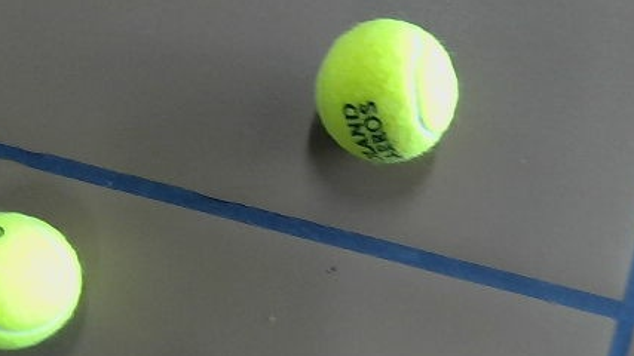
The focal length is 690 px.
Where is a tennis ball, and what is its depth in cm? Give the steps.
Position in the image: (5, 279)
Endpoints: (4, 212), (4, 349)
Apparent size = 349 - 212 = 137 px
Real size ≈ 6.6 cm
Depth = focal length * real size / apparent size = 690 * 6.6 / 137 = 33.2 cm
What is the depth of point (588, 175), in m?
0.368
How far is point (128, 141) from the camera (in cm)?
37.7
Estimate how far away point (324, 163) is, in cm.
37.3
